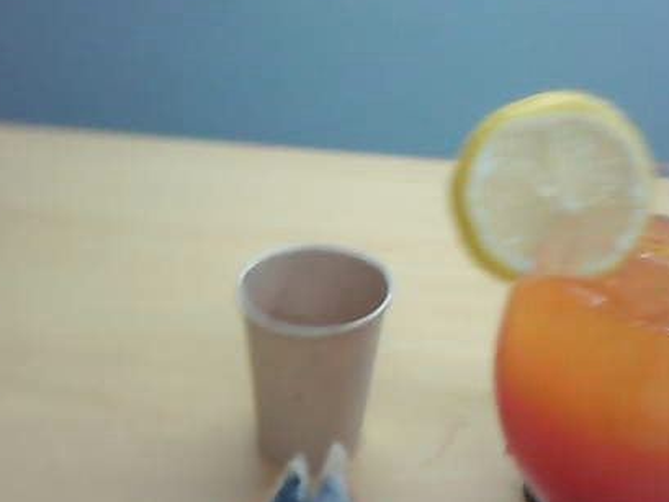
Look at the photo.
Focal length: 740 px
If the robot picked up the paper cup, it would carry it to the lemon slice by moving it to the right in the frame.
The goblet, when compared with the paper cup in the photo, sits on the right.
In this shot, the vertical image direction of the lemon slice with respect to the goblet is up.
Distance to the camera of the goblet, compared with the paper cup: closer.
In distance from the camera, the paper cup compared with the lemon slice is farther.
Sliding the lemon slice over to the paper cup would move it in the image in this vertical direction: down.
